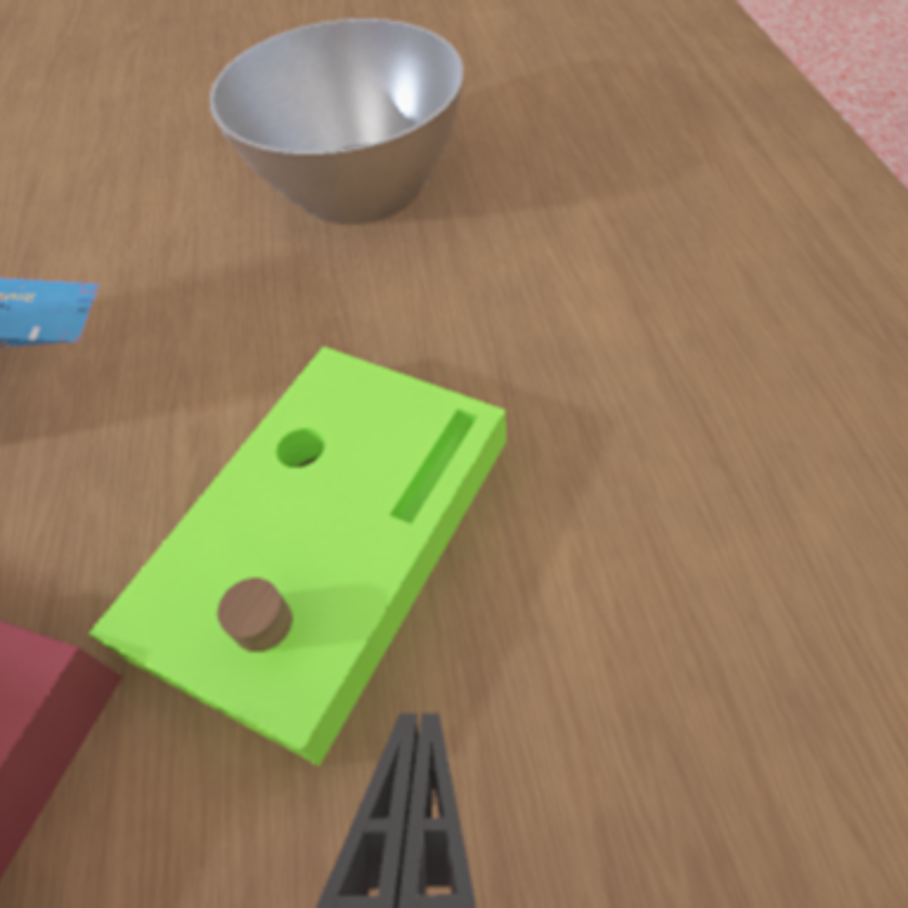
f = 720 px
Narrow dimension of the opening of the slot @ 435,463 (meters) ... 0.01
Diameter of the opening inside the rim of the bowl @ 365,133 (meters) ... 0.14
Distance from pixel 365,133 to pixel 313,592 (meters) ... 0.34
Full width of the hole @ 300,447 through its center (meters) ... 0.02
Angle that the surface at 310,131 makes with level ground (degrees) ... 58
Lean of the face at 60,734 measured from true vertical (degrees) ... 0
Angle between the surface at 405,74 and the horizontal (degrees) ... 67
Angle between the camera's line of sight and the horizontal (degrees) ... 55
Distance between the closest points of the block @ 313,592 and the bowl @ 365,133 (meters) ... 0.10
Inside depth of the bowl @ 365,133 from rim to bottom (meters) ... 0.07
